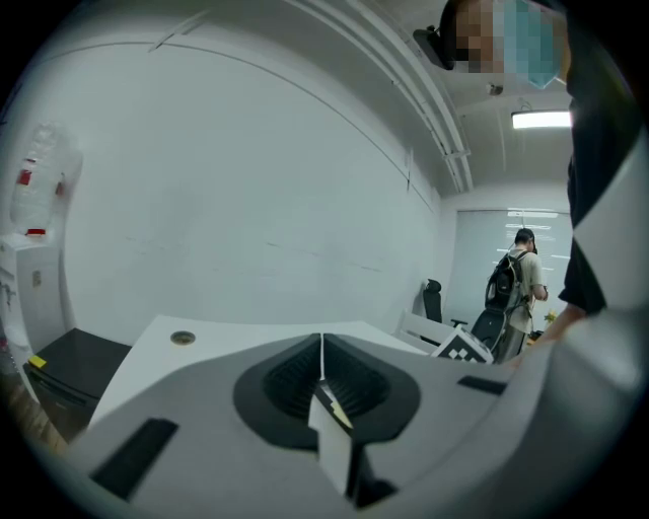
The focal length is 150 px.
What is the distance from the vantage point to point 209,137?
0.506 metres

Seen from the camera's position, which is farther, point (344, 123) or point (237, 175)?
point (344, 123)

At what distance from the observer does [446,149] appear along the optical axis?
137.1 cm

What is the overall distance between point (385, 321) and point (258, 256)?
4.502 feet

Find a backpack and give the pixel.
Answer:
(516, 279)

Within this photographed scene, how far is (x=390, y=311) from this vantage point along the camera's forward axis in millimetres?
1479

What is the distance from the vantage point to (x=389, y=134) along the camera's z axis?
130.4 centimetres

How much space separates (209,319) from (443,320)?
2.929 metres

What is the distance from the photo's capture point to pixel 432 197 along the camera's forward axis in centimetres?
202.0

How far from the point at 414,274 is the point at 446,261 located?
974mm

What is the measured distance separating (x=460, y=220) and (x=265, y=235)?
2908 millimetres

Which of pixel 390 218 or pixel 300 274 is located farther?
pixel 390 218

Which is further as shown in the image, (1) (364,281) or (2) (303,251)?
(1) (364,281)

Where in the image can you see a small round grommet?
[183,338]

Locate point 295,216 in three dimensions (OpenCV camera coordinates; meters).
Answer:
(-0.159, -0.236, 0.814)

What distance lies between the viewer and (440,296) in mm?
1912

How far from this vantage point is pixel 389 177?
1286 mm

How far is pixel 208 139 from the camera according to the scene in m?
0.505

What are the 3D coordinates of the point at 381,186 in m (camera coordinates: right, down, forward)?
(0.501, -0.645, 1.221)
